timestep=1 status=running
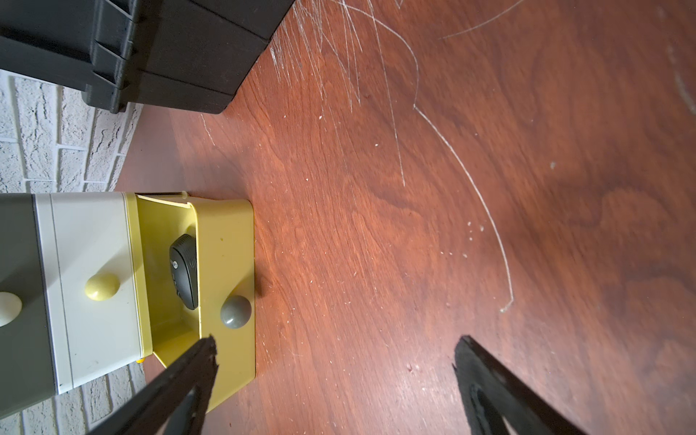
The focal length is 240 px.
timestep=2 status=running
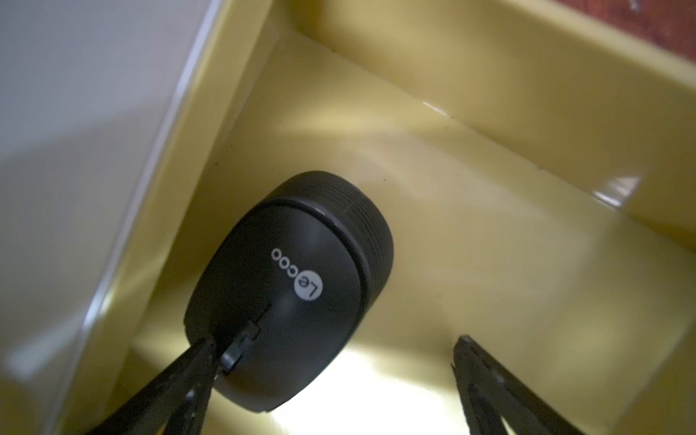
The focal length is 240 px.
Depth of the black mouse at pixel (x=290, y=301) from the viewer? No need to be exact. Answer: Around 4 inches.
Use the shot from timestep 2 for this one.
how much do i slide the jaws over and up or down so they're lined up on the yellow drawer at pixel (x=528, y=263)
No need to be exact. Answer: Right by 3 inches, up by 1 inch.
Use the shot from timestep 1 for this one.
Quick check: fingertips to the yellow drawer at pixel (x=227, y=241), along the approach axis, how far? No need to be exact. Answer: Around 5 inches.
